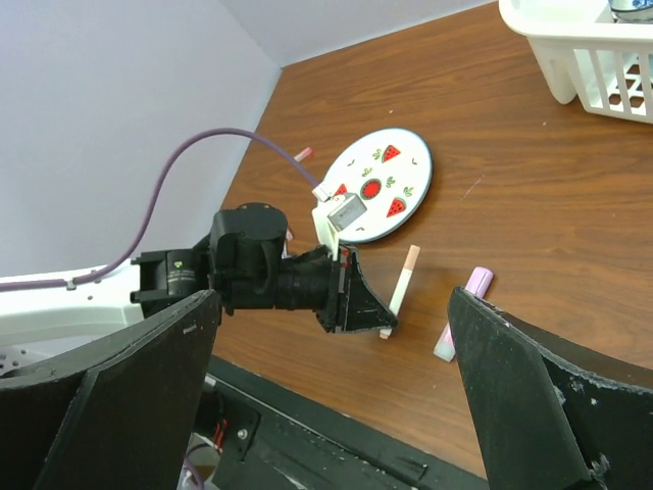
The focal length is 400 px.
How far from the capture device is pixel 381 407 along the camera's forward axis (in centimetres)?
49.1

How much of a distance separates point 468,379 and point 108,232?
2.646ft

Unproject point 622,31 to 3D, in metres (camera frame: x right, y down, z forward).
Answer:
(0.241, -0.184, 0.331)

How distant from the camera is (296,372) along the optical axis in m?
0.590

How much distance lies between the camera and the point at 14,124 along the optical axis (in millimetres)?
650

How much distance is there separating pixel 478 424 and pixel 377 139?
0.604 metres

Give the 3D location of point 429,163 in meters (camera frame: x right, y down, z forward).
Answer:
(0.136, -0.126, 0.577)

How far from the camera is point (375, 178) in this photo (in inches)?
25.38

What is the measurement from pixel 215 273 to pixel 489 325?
32.9 centimetres

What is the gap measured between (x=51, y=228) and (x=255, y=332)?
1.336 feet

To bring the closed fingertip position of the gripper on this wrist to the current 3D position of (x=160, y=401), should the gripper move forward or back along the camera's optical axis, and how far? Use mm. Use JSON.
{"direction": "back", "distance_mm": 47}

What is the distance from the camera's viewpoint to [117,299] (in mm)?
373

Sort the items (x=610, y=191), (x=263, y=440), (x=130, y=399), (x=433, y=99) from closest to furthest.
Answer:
(x=130, y=399) → (x=610, y=191) → (x=263, y=440) → (x=433, y=99)

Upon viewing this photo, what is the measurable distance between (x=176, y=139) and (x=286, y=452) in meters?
0.656

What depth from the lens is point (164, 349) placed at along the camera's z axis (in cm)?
10.5

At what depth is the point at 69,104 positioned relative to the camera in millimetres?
703

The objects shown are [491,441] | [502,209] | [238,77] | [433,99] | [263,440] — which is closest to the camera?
[491,441]

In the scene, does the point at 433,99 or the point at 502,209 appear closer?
the point at 502,209

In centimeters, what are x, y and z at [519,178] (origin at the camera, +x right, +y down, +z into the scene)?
(23.5, -9.3, 50.8)

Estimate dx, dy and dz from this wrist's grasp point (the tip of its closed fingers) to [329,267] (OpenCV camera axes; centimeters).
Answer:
(-0.5, 0.0, 29.6)

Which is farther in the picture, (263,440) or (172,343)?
(263,440)

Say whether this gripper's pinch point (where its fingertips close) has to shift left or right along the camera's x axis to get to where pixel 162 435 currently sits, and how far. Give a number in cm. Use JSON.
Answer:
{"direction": "left", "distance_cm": 4.4}

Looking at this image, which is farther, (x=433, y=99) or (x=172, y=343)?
(x=433, y=99)

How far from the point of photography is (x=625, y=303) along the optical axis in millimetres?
388

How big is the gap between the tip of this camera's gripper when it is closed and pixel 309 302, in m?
0.300

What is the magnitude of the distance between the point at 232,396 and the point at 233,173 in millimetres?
535

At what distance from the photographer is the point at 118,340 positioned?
0.312 feet
